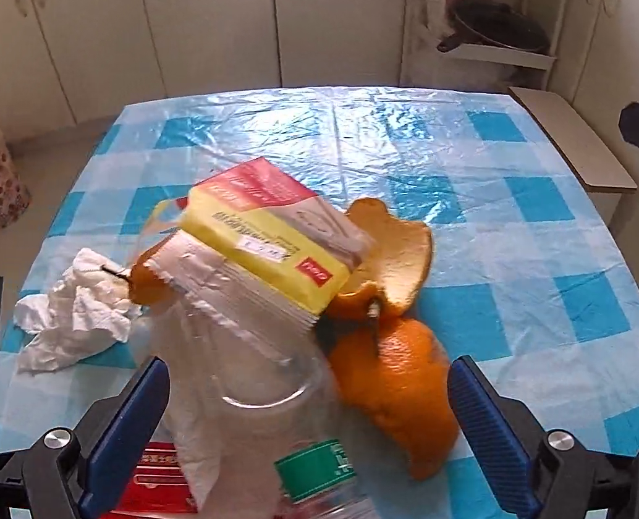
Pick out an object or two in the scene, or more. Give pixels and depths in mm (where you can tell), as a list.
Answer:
- crumpled tissue [74, 313]: 196 mm
- yellow packet [272, 239]: 184 mm
- counter [525, 239]: 272 mm
- clear plastic bottle [303, 449]

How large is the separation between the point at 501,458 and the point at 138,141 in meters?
0.41

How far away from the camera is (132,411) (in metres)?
0.08

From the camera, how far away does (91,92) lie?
3.319ft

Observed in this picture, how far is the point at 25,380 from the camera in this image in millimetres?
194

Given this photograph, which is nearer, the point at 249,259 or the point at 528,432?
the point at 528,432

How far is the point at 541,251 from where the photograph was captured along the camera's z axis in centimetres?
26.3

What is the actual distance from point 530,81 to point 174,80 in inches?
41.96

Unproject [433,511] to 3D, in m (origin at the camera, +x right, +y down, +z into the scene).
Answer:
(0.059, 0.129, 0.157)

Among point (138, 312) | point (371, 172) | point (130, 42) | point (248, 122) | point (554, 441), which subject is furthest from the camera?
point (130, 42)

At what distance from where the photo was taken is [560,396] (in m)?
0.19

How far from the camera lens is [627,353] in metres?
0.20

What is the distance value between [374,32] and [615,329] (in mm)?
1027

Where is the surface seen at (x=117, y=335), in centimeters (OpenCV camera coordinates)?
(-12.3, 4.7, 20.7)

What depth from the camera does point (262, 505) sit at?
0.514ft

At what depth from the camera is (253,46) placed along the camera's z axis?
38.29 inches

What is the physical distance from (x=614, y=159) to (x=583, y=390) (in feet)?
2.36
